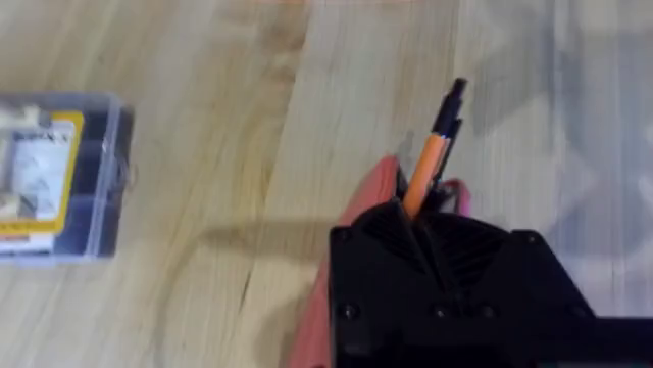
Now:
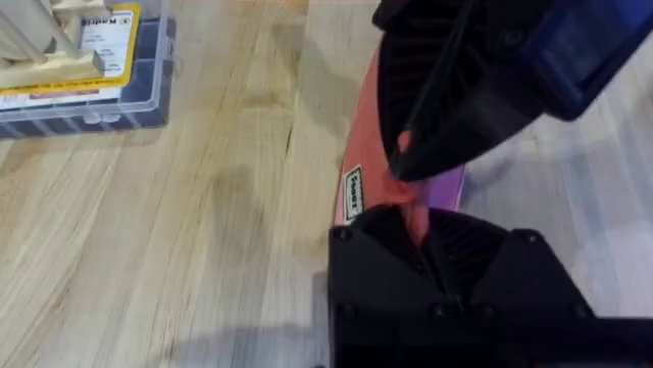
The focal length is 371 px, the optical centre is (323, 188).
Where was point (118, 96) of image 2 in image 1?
[50, 248]
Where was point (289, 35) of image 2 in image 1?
[261, 141]
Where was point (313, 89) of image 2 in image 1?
[280, 222]
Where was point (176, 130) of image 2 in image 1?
[123, 264]
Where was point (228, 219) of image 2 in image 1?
out of view
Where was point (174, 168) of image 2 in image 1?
[118, 315]
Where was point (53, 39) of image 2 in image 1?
out of view
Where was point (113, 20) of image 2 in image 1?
[51, 136]
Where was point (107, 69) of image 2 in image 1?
[40, 208]
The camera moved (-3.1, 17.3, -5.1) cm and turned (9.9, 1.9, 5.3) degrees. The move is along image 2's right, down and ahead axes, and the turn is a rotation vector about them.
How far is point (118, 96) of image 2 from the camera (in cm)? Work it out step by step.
Same point in image 1: (50, 248)
Lens distortion: small
With the camera's turn undone = (50, 248) rotated by (-9.9, -1.9, -5.3) degrees = (26, 347)
Shift in y = 347 − 96 = 251 px
Pixels from centre = 347 − 188 = 159 px
Depth = (focal length × move down − pixels from centre × move ahead) ÷ shift = (371 × 17.3 − 159 × (-5.1)) ÷ 251 = (6418.3 − (-810.9)) ÷ 251 = 7229.2 ÷ 251 = 28.8 cm
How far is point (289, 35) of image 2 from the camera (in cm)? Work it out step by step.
Same point in image 1: (261, 141)
Lens distortion: small
With the camera's turn undone = (261, 141) rotated by (-9.9, -1.9, -5.3) degrees = (248, 212)
Shift in y = 212 − 35 = 177 px
Pixels from centre = 212 − 188 = 24 px
Depth = (focal length × move down − pixels from centre × move ahead) ÷ shift = (371 × 17.3 − 24 × (-5.1)) ÷ 177 = (6418.3 − (-122.4)) ÷ 177 = 6540.7 ÷ 177 = 37.0 cm
